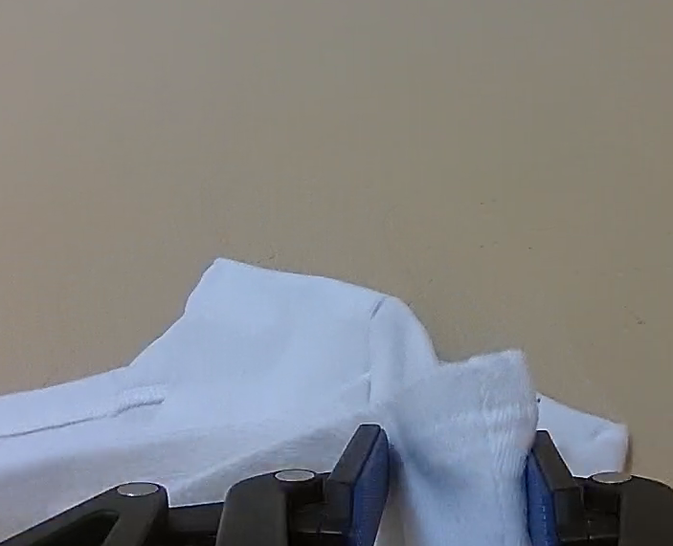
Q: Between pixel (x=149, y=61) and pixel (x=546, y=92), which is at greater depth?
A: It would be pixel (x=149, y=61).
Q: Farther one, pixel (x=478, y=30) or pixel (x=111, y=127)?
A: Probably pixel (x=111, y=127).
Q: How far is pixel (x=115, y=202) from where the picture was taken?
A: Around 15.2 inches.
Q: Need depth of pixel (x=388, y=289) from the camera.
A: Around 10.3 inches.
